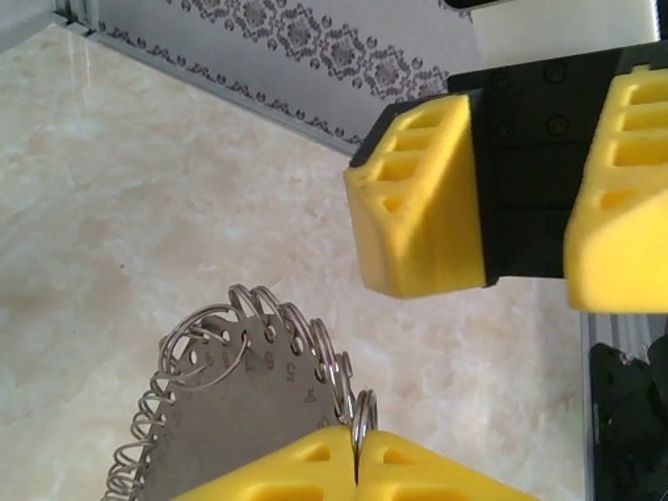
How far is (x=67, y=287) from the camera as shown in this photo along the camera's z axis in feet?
1.377

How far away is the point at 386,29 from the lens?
61.2 cm

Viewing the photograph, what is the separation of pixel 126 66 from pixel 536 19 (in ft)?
1.937

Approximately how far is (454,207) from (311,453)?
0.247ft

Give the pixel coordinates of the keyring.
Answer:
(246, 352)

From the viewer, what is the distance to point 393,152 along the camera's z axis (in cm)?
13.2

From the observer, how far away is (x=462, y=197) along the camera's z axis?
5.41 inches

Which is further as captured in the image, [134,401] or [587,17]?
[134,401]

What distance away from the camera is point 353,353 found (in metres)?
0.454

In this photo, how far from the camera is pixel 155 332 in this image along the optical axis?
416mm

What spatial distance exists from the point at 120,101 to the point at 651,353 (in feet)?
1.930

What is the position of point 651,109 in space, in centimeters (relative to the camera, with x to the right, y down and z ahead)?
(6.6, -3.0, 10.6)

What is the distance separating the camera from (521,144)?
15.8 cm

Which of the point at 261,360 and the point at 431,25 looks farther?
the point at 431,25

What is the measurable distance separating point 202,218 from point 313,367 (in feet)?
1.392

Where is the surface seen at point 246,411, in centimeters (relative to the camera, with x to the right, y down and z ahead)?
(-2.0, 3.7, 11.8)

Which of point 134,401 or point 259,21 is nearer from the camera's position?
point 134,401

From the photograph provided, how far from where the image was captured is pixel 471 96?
5.73 inches
